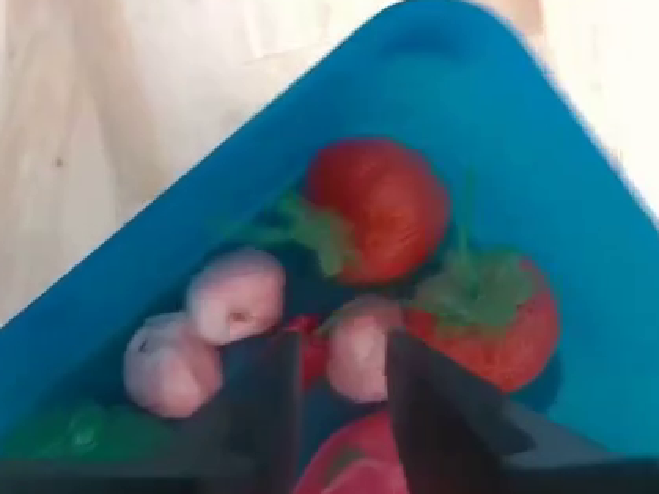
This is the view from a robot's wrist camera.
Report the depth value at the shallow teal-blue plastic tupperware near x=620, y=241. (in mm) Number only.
166
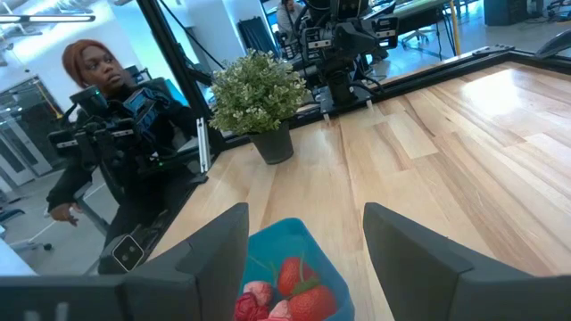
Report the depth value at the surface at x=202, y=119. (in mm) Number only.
770
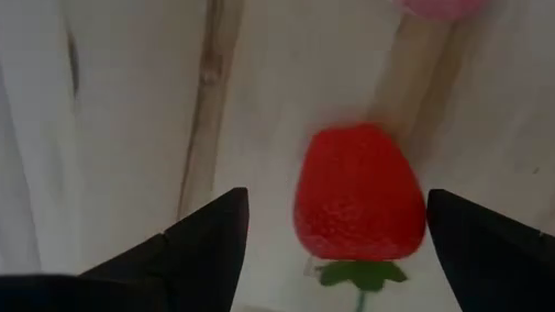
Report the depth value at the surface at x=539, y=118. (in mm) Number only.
108
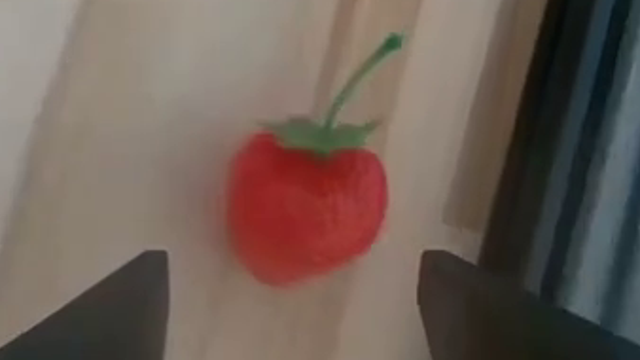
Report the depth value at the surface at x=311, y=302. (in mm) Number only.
173
